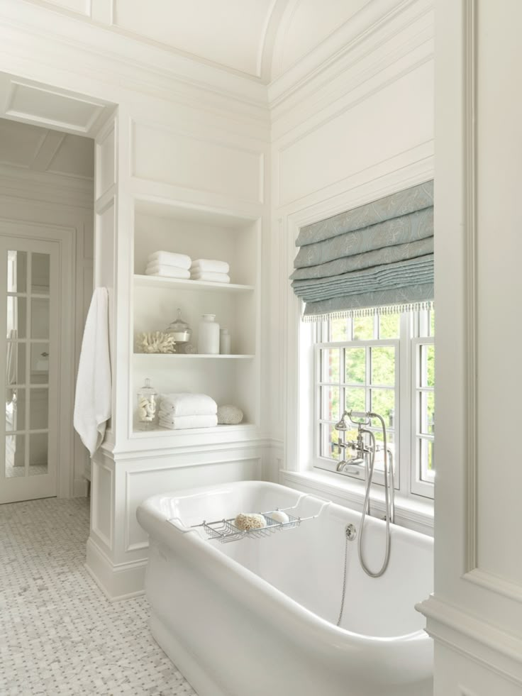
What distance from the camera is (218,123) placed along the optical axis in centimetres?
318

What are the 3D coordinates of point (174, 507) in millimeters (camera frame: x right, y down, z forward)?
(-427, 785, 2562)

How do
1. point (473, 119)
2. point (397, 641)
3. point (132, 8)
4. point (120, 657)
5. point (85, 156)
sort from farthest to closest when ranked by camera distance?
point (85, 156) → point (132, 8) → point (120, 657) → point (397, 641) → point (473, 119)

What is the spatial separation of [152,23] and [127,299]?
59.1 inches

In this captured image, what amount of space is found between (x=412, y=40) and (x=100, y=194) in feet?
6.17

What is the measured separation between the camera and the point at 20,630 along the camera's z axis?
243 centimetres

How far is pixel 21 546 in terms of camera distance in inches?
136

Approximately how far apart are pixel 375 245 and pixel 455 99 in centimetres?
154

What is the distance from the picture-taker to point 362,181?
2629 millimetres

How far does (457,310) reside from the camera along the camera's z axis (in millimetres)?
922

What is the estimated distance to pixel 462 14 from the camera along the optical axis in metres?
0.93

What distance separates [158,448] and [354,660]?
6.01 ft

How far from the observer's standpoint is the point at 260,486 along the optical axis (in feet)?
9.45

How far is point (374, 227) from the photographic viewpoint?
251 centimetres

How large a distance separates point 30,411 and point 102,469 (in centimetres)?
191

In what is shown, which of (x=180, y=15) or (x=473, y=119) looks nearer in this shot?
(x=473, y=119)

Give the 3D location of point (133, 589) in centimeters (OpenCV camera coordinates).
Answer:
(-69, 130, 281)

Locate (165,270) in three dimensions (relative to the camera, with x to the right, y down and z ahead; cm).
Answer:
(-54, -44, 297)

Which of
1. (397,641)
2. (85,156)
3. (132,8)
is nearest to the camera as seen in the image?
(397,641)

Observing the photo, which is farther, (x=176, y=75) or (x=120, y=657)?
(x=176, y=75)

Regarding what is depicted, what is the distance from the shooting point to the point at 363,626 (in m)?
2.09

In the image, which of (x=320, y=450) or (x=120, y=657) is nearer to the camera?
(x=120, y=657)

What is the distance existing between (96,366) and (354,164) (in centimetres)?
175
